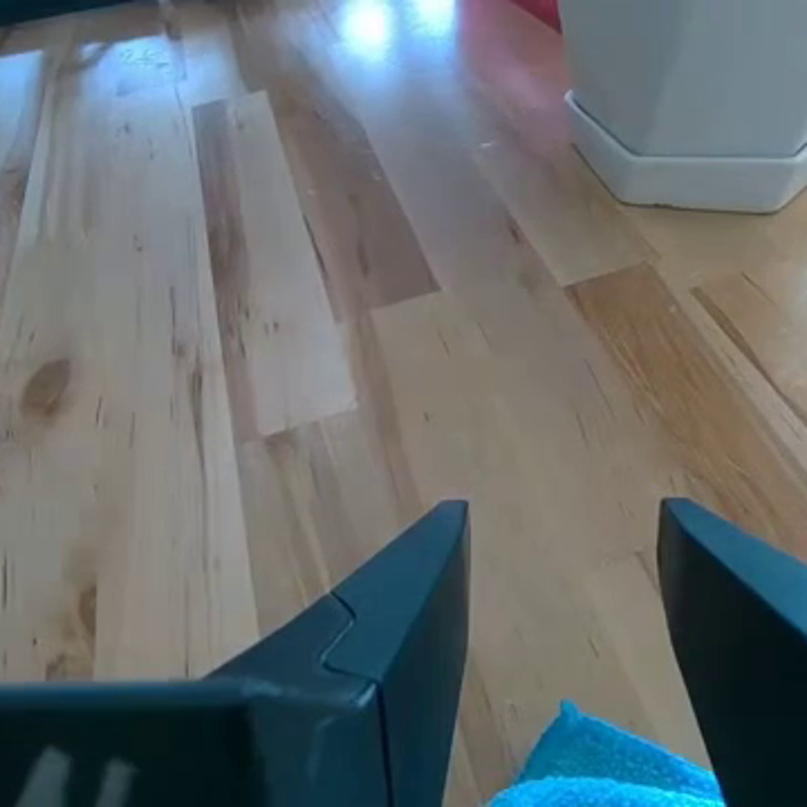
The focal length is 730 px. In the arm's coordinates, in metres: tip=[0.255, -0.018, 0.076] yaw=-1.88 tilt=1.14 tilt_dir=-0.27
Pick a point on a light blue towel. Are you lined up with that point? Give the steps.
Light blue towel: at (601, 770)
Where the gripper would land if lowered vertically: (582, 717)
Error right in the image ≈ 0.002 m
Error up in the image ≈ -0.011 m
Image right, in the arm's axes = (cos(yaw), sin(yaw)) = (cos(-1.88), sin(-1.88)) = (-0.304, -0.953)
Image up, in the arm's axes = (-sin(yaw), cos(yaw)) = (0.953, -0.304)
Move = error right × image right + error up × image up = 0.002 × (-0.304, -0.953) + (-0.011) × (0.953, -0.304) = (-0.011, 0.001) m
Goal = tip + move = (0.255, -0.018) + (-0.011, 0.001) = (0.244, -0.017) m
Distance to move = √((-0.011)² + 0.001²) = 0.011 m
Lined up (within 0.02 m)? 0.011 < 0.02, so yes
